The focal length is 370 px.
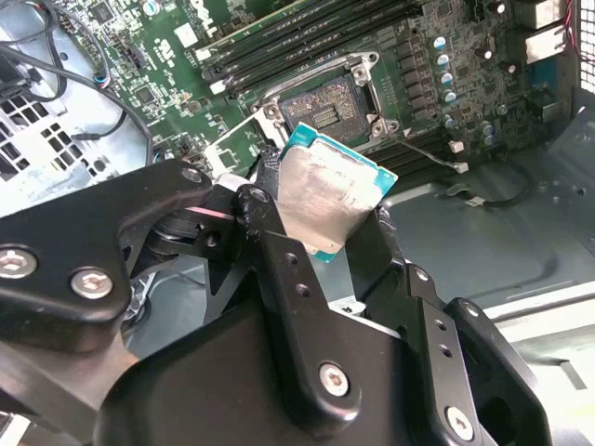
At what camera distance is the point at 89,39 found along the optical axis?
261 mm

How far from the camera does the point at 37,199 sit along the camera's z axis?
0.260 meters

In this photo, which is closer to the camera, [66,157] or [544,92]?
[544,92]

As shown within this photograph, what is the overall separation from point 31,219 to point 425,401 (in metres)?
0.080

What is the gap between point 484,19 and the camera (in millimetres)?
248

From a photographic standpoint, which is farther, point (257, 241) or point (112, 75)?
point (112, 75)

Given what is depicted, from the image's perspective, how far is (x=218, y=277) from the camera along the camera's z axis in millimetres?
112

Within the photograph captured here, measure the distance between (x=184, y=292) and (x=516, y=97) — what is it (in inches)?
12.95

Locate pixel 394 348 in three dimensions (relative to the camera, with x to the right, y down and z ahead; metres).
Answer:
(0.023, 0.029, 0.084)

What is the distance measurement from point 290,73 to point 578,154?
0.648 feet

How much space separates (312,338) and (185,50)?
0.847ft

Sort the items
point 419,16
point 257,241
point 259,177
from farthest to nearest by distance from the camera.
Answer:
point 419,16 > point 259,177 > point 257,241

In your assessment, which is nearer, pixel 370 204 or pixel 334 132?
pixel 370 204

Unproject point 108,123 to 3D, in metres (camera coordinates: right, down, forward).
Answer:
(-0.157, -0.083, 0.308)

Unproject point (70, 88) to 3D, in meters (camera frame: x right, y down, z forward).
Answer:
(-0.182, -0.107, 0.294)

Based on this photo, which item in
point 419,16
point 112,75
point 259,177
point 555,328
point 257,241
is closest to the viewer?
point 257,241

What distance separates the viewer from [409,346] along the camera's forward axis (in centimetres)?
8.7

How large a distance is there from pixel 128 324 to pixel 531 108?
1.246 ft

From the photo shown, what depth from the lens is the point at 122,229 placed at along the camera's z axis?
0.076 metres

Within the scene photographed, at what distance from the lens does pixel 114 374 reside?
61 millimetres

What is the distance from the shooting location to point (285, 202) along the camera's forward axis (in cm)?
14.5

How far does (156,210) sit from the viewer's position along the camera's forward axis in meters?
0.087

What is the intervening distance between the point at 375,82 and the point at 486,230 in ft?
0.445
